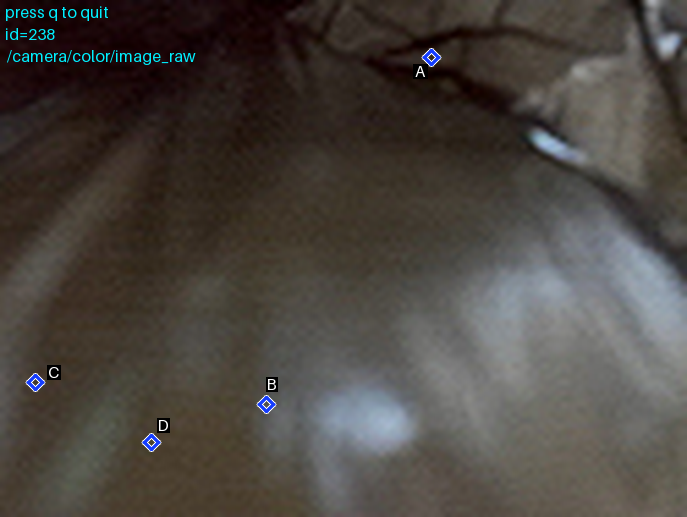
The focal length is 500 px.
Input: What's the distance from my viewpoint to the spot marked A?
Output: 120 millimetres
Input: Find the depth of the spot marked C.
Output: 66 millimetres
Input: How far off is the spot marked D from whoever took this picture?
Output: 70 millimetres
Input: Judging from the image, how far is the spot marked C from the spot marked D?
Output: 18 millimetres
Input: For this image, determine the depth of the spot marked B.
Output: 74 millimetres
